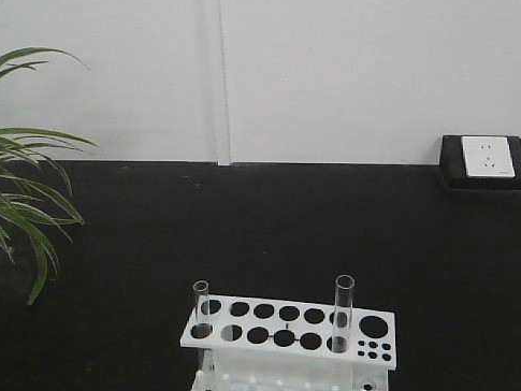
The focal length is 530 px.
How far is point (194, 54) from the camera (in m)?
0.979
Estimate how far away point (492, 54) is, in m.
0.971
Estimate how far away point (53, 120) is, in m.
1.061
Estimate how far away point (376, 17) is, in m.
0.944
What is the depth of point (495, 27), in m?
0.948
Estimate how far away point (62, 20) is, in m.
0.974
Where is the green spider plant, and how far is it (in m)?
(5, 170), 0.803 m
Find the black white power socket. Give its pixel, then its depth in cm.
(468, 162), 98.7 cm
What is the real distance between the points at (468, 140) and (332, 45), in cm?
31.9
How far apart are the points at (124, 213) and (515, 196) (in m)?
0.709
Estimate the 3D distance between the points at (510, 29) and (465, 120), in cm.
18.8
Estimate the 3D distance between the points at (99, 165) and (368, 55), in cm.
59.3
